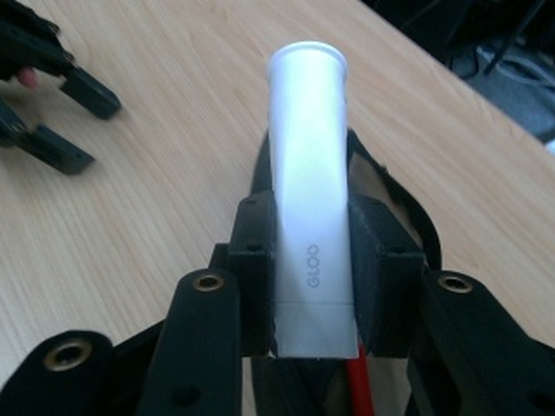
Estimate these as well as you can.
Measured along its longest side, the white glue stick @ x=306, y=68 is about 86 mm.
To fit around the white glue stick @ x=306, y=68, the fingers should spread 18 mm.
